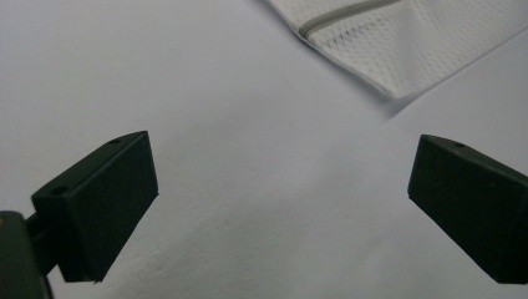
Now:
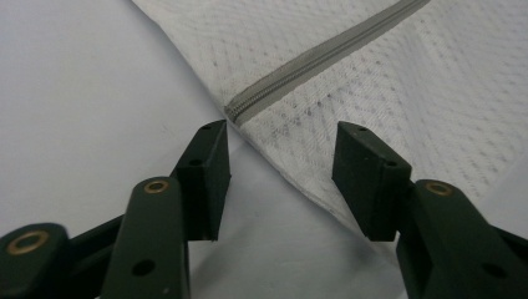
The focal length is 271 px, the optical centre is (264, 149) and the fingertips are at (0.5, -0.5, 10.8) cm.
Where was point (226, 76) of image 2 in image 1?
[300, 13]
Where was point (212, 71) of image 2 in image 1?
[292, 12]
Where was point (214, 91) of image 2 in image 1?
[293, 21]
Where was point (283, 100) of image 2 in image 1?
[337, 23]
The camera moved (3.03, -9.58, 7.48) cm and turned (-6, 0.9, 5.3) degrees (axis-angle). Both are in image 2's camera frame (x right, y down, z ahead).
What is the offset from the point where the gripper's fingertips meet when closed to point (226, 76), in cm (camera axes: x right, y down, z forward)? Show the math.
In image 1: (300, 13)
Lens distortion: small
Without the rotation = (300, 13) rotated by (6, -0.9, -5.3) degrees = (283, -27)
Disparity in y = -27 - 76 = -103 px
Pixels from centre = -27 - 149 = -176 px
Depth = (focal length * move down - pixels from centre * move ahead) / disparity = (271 * (-9.58) - (-176) * 7.48) / (-103) = (-2596.18 - (-1316.48)) / (-103) = -1279.7 / (-103) = 12.4 cm
Right of the camera = (x - centre x) * depth / focal length = (226 - 264) * 12.4 / 271 = -1.7 cm
Down from the camera = (y - centre y) * depth / focal length = (76 - 149) * 12.4 / 271 = -3.3 cm
From the fingertips = (right, down, depth) - fingertips = (-1.7, -3.3, 12.4) - (0.5, -0.5, 10.8) = (-2.2, -2.8, 1.6) cm
Between the fingers? no
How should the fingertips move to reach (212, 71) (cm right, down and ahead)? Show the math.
In image 1: (292, 12)
Lens distortion: small
Without the rotation = (292, 12) rotated by (6, -0.9, -5.3) degrees = (274, -28)
Disparity in y = -28 - 71 = -99 px
Pixels from centre = -28 - 149 = -177 px
Depth = (focal length * move down - pixels from centre * move ahead) / disparity = (271 * (-9.58) - (-177) * 7.48) / (-99) = (-2596.18 - (-1323.96)) / (-99) = -1272.22 / (-99) = 12.9 cm
Right of the camera = (x - centre x) * depth / focal length = (212 - 264) * 12.9 / 271 = -2.5 cm
Down from the camera = (y - centre y) * depth / focal length = (71 - 149) * 12.9 / 271 = -3.7 cm
From the fingertips = (right, down, depth) - fingertips = (-2.5, -3.7, 12.9) - (0.5, -0.5, 10.8) = (-3.0, -3.2, 2.1) cm
Between the fingers? no
